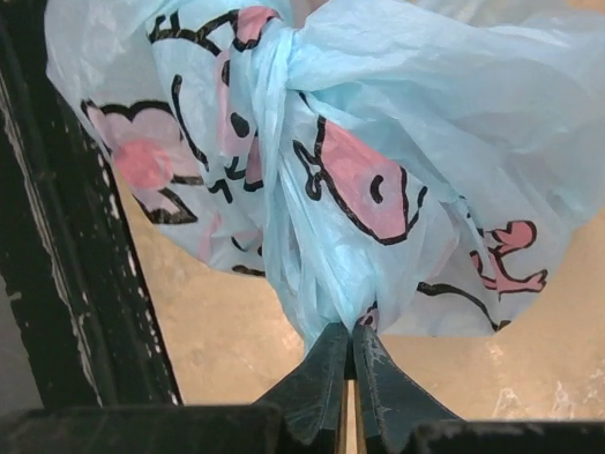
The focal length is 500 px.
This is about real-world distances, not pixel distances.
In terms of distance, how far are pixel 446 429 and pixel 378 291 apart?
0.338 feet

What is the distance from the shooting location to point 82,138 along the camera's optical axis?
407 millimetres

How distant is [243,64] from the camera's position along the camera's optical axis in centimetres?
12.9

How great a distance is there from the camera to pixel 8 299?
0.427m

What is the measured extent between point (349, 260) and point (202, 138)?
51 millimetres

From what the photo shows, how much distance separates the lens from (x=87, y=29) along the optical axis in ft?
0.488

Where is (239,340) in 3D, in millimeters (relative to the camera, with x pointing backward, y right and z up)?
(-393, -48, -88)

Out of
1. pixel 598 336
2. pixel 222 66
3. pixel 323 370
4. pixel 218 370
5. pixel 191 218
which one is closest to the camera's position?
pixel 323 370

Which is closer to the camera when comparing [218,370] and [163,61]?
[163,61]

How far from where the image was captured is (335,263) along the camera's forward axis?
0.134 meters

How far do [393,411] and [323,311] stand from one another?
0.064 meters

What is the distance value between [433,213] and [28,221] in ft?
1.230

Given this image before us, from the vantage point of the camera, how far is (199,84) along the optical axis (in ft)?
0.441

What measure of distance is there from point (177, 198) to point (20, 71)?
31.7 centimetres

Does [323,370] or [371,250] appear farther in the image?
[371,250]

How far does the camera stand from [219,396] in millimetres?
400

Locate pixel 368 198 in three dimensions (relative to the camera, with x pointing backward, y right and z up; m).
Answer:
(-0.132, 0.018, 0.008)

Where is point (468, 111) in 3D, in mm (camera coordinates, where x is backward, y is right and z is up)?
(-137, 46, 32)

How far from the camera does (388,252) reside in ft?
0.441

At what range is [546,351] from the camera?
33.8 cm

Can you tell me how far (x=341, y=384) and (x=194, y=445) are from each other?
0.217ft

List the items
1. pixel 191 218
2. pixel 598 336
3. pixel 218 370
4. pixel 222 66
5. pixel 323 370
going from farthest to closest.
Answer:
pixel 218 370 → pixel 598 336 → pixel 191 218 → pixel 222 66 → pixel 323 370
